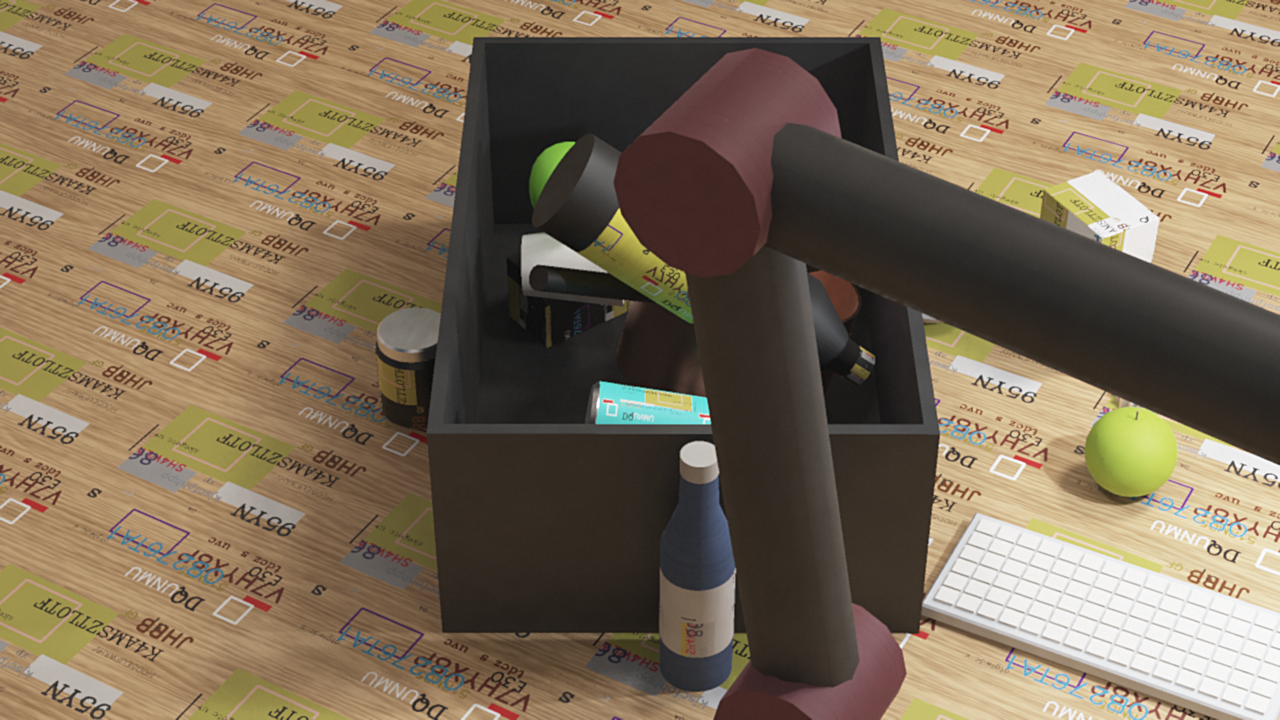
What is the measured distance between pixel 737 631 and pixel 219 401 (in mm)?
567

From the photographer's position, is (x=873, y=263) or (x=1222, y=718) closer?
(x=873, y=263)

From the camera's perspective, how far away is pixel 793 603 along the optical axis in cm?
154.5

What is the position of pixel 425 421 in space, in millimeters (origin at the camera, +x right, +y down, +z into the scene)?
(-198, 57, 2121)

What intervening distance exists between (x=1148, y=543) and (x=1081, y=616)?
0.426ft

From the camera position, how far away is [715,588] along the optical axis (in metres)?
1.80

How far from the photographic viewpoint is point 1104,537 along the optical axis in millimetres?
2017

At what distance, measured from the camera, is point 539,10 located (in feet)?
8.96

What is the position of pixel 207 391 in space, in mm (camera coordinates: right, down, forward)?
(-410, 30, 2176)

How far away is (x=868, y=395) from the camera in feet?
7.10

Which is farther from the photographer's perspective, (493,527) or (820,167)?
(493,527)

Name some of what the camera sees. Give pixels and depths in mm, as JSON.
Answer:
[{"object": "jar", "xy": [407, 365], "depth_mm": 2082}, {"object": "bottle", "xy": [697, 579], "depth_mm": 1794}]

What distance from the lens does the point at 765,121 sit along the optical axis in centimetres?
136.1

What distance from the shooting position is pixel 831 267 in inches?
53.34

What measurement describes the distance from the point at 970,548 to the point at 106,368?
0.84 meters

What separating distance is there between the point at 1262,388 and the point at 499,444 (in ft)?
2.35

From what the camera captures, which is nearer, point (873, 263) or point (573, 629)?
point (873, 263)

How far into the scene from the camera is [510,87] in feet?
7.48
